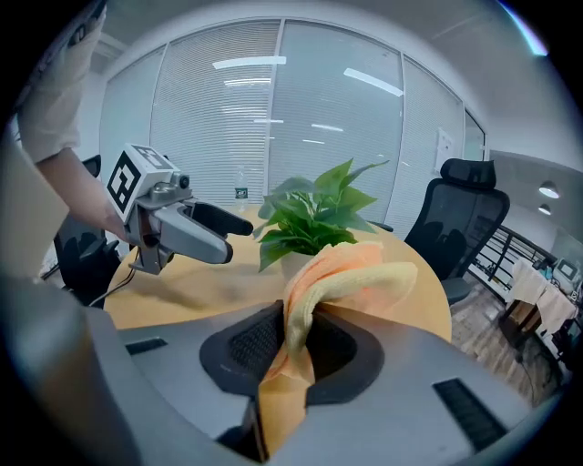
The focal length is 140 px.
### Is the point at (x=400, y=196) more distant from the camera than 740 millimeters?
yes

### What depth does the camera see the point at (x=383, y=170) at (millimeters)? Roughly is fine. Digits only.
996

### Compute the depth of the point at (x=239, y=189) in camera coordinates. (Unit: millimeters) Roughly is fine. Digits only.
670

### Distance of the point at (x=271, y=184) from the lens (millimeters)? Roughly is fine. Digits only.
1011

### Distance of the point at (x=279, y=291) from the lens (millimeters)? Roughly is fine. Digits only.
239

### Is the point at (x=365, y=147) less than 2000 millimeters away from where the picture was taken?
yes

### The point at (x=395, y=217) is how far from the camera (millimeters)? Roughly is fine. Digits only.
1186

